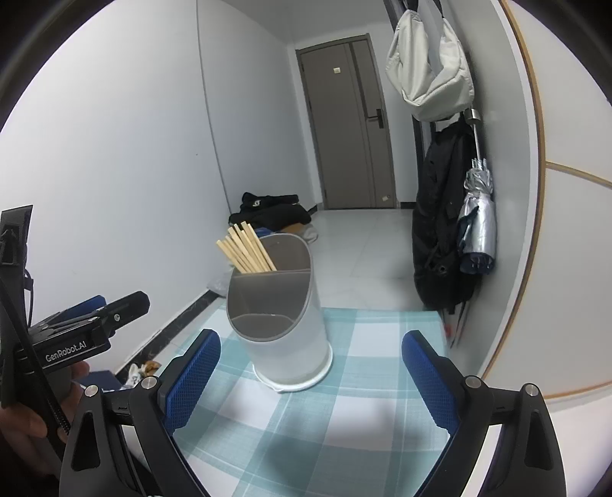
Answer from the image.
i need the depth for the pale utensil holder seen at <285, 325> 9.7 inches.
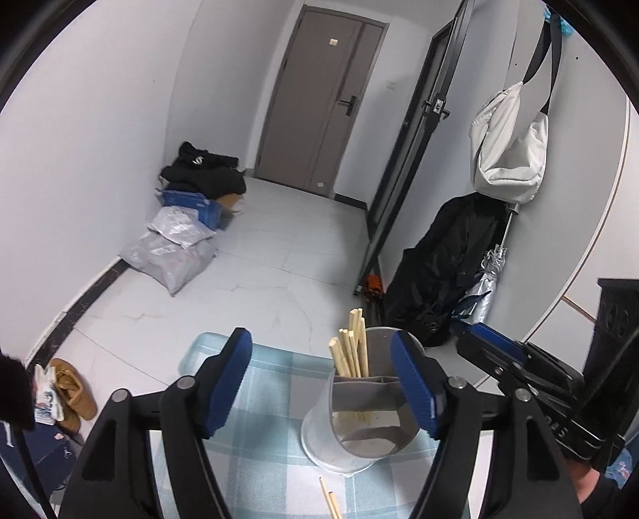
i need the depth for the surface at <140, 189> 34.2 inches.
